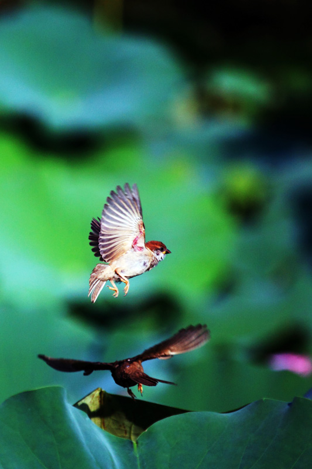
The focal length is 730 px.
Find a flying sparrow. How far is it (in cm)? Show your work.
Position in the image: (134, 364)
Edge pixels: (52, 367), (208, 339)
Apparent span = √((208 - 52)² + (367 - 339)²) = 158 px
Physical span ≈ 19.0 cm
Depth = focal length × physical span / apparent span = 730 × 19.0 / 158 = 87.8 cm
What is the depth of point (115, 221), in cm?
79.2
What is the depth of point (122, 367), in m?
0.87
